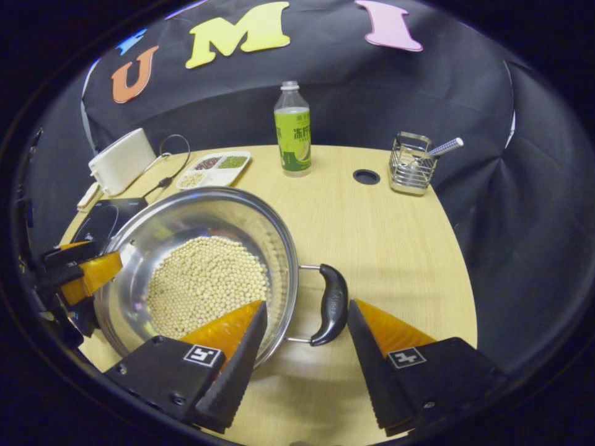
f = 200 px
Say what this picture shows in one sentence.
A gripper with black and orange jaws reaches toward a shiny metal pot holding many small pale beads or beans, with a green-labelled bottle, a divided tray, a white box-shaped object and a wire basket further back.
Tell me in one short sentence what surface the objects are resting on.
They are on a light wood-coloured tabletop.
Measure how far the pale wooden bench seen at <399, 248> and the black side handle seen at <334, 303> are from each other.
16.1 centimeters
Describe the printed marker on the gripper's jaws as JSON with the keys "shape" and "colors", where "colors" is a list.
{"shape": "square", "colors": ["black", "white"]}
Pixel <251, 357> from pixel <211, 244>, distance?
21.7 centimeters
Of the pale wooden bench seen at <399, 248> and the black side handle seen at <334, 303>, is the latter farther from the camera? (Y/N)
N
